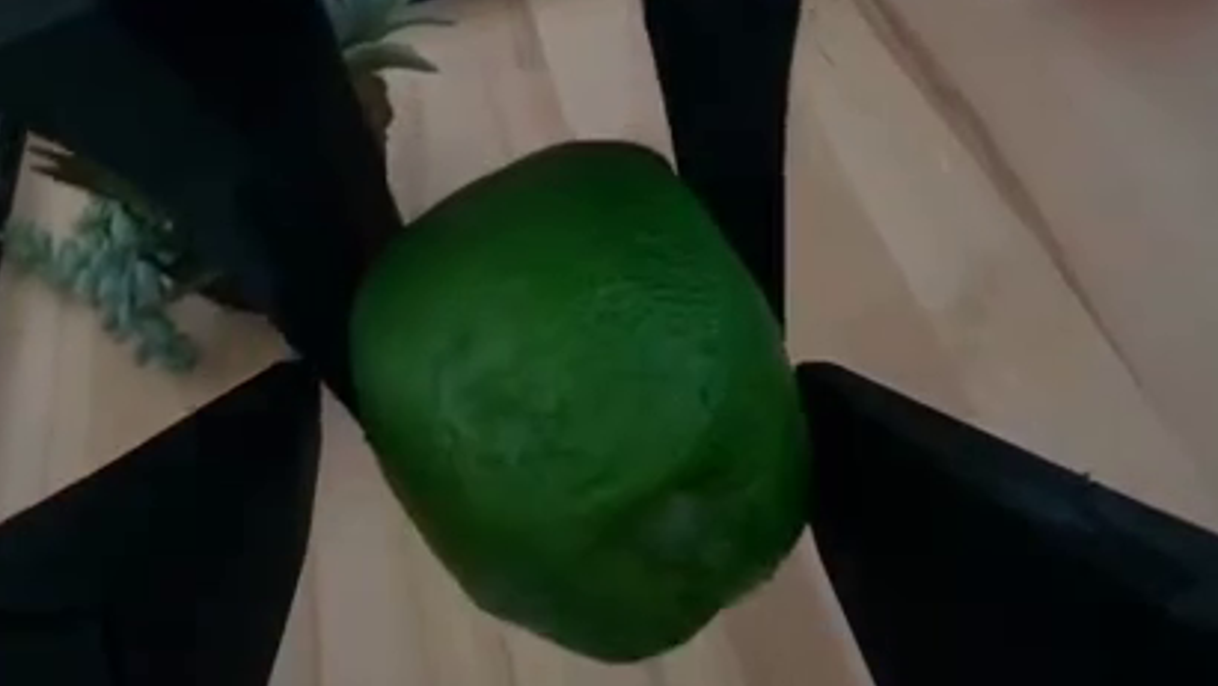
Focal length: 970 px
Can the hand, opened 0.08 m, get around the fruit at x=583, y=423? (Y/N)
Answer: Y
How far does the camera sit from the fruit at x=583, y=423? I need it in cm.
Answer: about 8.9 cm
